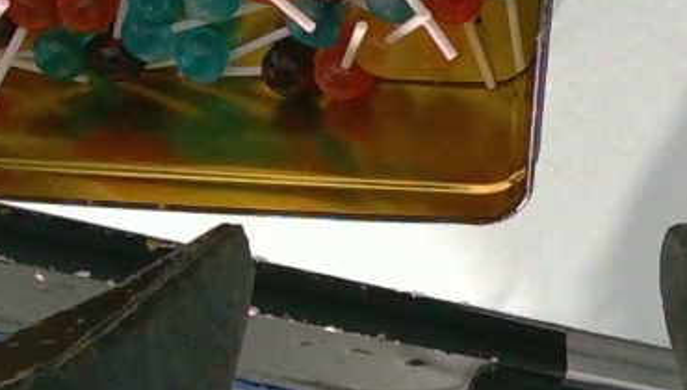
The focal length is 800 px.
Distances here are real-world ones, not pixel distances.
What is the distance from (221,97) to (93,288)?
0.137 meters

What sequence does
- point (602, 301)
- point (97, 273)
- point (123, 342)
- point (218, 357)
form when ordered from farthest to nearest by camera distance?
point (97, 273)
point (602, 301)
point (218, 357)
point (123, 342)

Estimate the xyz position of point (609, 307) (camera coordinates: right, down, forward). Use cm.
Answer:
(10.1, 4.2, 29.4)

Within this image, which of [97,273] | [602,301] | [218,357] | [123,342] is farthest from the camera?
[97,273]

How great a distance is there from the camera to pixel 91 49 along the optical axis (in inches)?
8.75

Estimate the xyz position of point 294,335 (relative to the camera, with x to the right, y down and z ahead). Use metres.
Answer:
(-0.019, 0.057, 0.339)

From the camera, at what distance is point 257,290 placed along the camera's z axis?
0.328m

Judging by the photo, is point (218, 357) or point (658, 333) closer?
point (218, 357)

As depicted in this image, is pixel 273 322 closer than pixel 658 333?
No

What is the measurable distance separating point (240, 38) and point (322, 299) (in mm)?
142

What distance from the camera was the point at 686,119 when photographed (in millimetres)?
221

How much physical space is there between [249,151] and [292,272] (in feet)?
0.371

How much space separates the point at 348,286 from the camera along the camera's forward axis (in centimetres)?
32.8

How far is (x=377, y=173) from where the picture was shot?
0.205 meters

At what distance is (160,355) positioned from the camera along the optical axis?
0.368ft

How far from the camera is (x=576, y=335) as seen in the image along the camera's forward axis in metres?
0.338

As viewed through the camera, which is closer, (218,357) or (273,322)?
(218,357)

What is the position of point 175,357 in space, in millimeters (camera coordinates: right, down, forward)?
(-23, 22, 117)

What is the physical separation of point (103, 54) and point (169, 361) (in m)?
0.129

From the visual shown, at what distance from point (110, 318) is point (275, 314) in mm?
229

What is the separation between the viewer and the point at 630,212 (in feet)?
0.830

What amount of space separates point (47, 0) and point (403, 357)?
200 mm

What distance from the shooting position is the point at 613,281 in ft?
0.924
